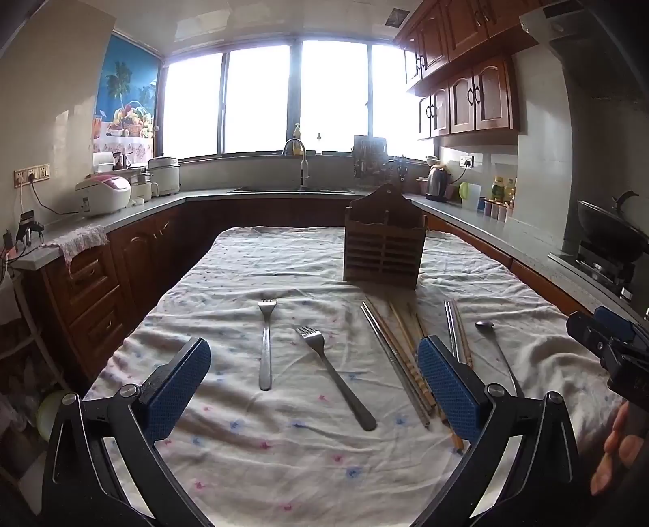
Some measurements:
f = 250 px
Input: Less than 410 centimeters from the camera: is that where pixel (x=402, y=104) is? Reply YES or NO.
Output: YES.
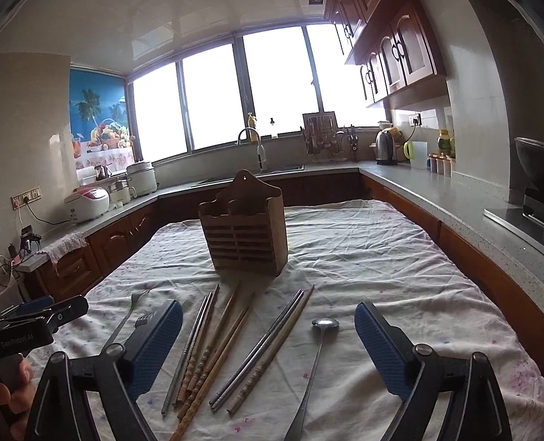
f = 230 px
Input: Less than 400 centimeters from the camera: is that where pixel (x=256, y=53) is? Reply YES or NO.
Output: YES.
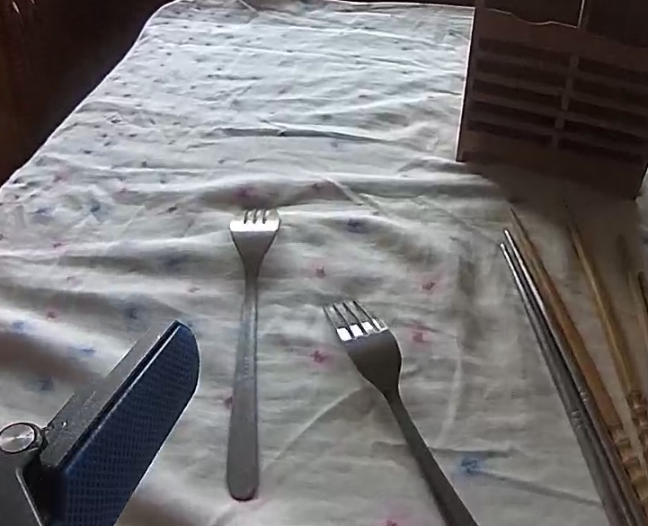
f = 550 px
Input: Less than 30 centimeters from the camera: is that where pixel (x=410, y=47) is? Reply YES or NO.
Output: NO.
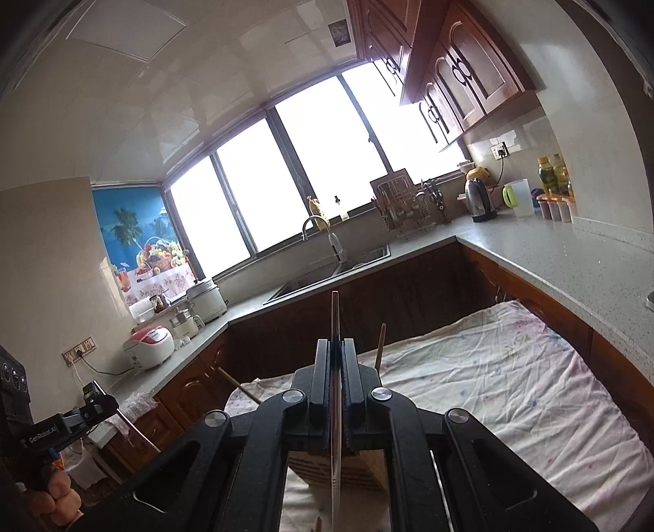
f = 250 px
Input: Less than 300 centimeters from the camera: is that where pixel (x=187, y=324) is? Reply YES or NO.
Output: YES.
